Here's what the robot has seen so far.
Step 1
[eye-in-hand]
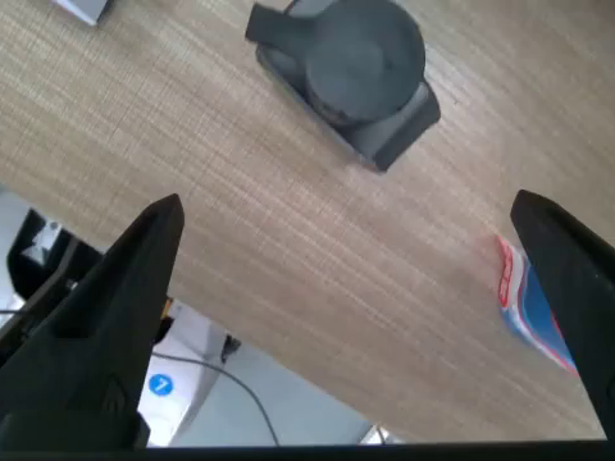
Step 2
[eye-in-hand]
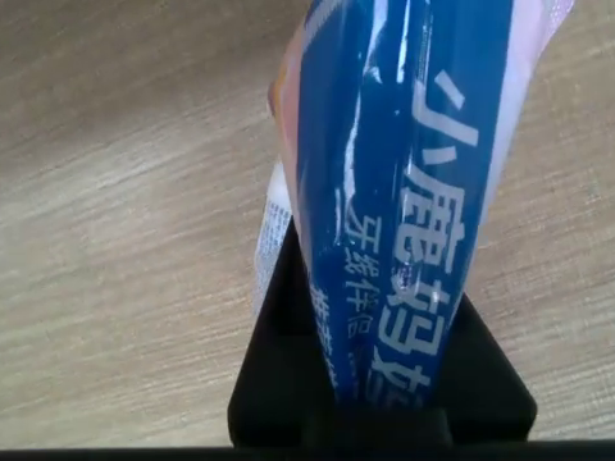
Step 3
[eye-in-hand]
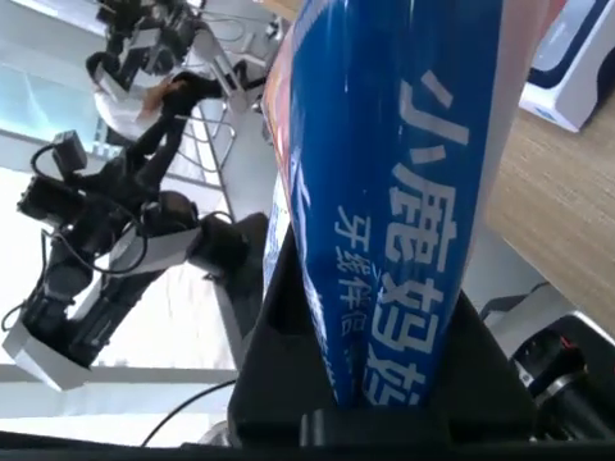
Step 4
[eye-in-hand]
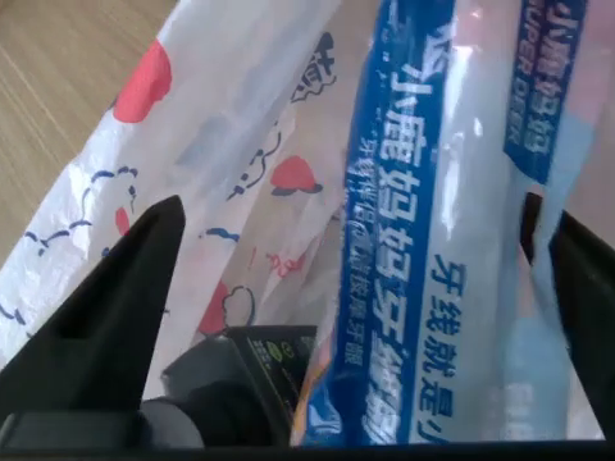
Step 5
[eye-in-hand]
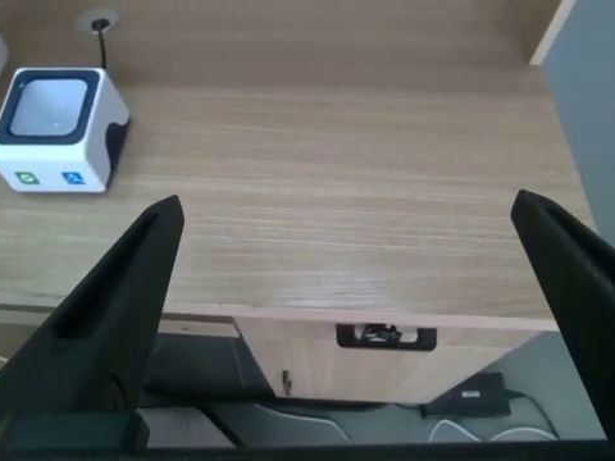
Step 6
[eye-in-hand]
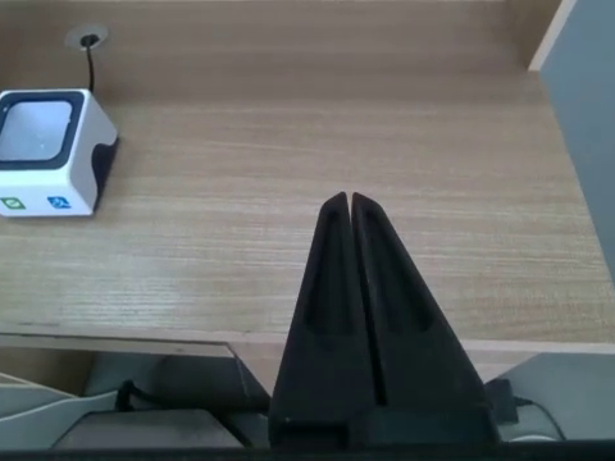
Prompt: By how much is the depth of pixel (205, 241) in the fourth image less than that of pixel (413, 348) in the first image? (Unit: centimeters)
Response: 6.1 centimeters

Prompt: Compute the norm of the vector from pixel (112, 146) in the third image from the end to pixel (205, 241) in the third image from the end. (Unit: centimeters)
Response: around 8.5 centimeters

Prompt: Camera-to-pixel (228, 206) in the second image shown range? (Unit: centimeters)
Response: around 18.7 centimeters

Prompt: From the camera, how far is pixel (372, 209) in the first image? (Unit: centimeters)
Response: around 25.1 centimeters

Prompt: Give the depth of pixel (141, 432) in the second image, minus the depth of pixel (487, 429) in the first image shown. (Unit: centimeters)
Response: -7.1 centimeters

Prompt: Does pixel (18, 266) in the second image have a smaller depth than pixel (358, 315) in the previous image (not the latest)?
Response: yes

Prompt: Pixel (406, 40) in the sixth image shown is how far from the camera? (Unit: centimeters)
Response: around 52.7 centimeters

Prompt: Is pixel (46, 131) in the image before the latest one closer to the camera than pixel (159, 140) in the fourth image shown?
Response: no

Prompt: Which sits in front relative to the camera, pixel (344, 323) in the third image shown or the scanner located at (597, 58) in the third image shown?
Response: pixel (344, 323) in the third image shown

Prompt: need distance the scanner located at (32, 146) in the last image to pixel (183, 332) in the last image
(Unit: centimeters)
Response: around 22.0 centimeters

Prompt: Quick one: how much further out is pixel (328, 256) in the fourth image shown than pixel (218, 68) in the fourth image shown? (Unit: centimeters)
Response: around 9.9 centimeters

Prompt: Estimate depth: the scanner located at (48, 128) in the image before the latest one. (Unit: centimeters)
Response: around 39.0 centimeters

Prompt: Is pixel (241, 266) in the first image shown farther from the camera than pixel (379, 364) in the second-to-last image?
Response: no

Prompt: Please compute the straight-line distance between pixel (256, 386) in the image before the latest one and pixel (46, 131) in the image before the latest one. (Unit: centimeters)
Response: around 75.6 centimeters

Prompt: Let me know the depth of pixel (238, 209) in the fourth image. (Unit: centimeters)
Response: around 21.8 centimeters

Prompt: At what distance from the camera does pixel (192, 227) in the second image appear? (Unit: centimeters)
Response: around 19.1 centimeters

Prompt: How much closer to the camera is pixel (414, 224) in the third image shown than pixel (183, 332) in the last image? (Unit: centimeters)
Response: 30.6 centimeters

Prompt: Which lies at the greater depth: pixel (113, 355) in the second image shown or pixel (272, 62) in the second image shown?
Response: pixel (113, 355) in the second image shown

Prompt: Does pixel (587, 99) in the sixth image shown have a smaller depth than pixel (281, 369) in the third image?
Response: no

